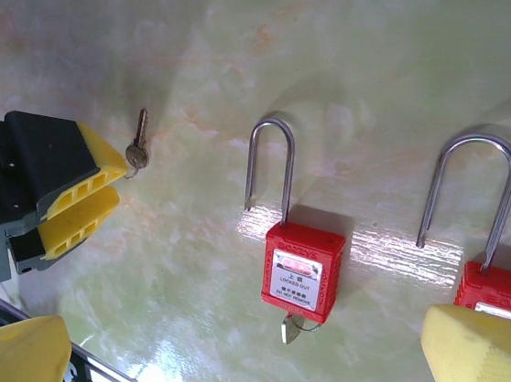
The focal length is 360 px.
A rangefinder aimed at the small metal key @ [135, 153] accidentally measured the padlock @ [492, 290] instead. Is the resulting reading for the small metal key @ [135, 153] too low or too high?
too low
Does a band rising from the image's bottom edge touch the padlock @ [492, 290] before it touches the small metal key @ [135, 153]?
yes
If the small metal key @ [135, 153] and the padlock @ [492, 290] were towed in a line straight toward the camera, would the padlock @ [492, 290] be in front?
yes
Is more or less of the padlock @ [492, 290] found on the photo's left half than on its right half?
less
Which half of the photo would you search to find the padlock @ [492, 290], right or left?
right
